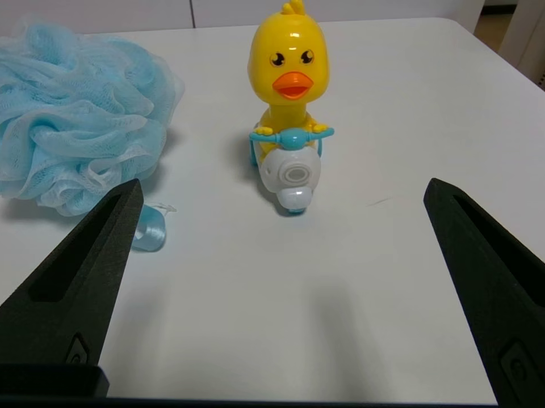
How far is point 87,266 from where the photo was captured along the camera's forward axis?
0.303ft

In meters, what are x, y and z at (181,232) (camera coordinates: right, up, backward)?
(-0.068, -0.021, -0.273)

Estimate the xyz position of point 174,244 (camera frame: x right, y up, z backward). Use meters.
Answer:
(-0.071, -0.029, -0.264)

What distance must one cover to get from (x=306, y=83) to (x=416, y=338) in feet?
0.56

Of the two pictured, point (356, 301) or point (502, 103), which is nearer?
point (356, 301)

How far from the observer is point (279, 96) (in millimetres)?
249

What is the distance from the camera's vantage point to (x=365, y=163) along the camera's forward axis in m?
0.33

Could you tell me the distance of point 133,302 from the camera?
0.23 m

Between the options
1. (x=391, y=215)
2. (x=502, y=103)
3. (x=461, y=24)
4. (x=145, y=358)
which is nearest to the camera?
(x=145, y=358)

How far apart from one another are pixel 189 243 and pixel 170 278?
0.104 ft

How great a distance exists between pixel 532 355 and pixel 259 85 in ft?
0.70

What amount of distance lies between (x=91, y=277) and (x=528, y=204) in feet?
1.05

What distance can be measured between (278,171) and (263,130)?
0.114 feet

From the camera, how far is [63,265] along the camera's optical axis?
9.3 cm

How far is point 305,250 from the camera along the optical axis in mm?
262

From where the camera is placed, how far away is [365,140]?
36.2 centimetres

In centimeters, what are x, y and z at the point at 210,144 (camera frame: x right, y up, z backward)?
(-6.1, 5.8, -35.9)

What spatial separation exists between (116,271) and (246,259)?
0.489 feet

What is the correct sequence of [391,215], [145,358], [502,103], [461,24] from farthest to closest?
[461,24]
[502,103]
[391,215]
[145,358]

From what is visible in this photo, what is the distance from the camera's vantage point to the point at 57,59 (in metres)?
0.24

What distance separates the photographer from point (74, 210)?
252 mm

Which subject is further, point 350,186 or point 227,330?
point 350,186
